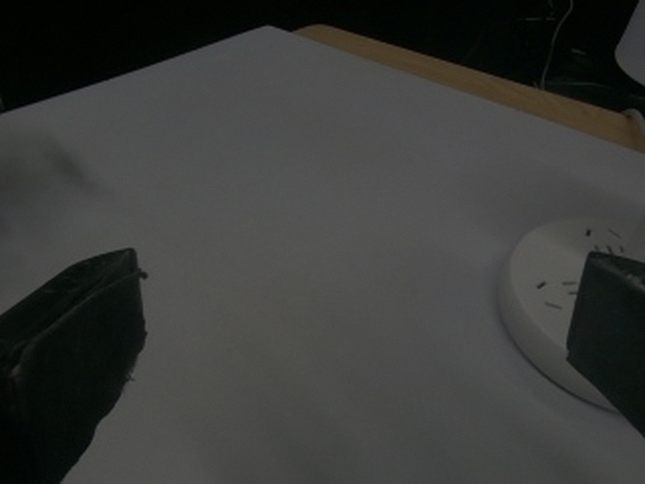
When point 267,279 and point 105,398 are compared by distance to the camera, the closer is point 105,398.
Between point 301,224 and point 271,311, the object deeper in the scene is point 301,224.
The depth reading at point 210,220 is 0.325 m.
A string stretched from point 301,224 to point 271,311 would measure 0.079 m.
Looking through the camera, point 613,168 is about 0.349 m away.
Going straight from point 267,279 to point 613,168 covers 0.285 m.
